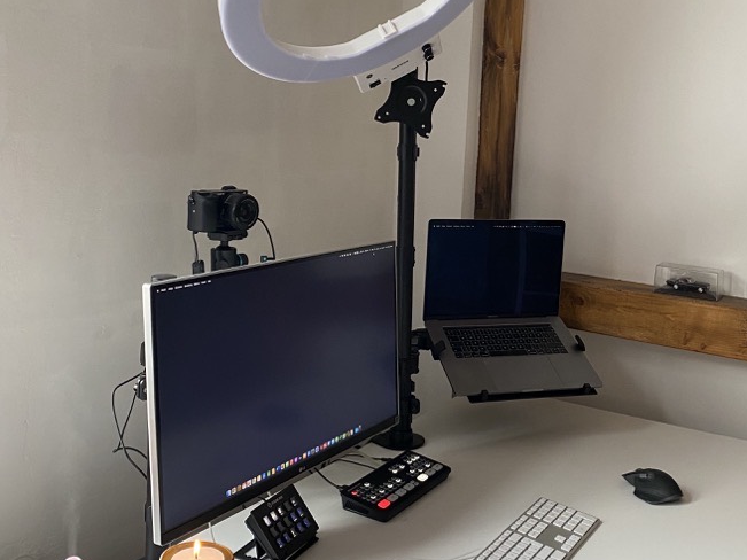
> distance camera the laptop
2.43 m
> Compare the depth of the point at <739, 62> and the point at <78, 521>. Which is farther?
The point at <739, 62>
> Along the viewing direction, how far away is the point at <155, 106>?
2.04 m
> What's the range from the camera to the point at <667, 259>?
2.58 m
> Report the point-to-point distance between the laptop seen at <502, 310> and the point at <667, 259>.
0.39 m
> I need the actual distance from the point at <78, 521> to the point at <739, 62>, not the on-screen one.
1.48 m
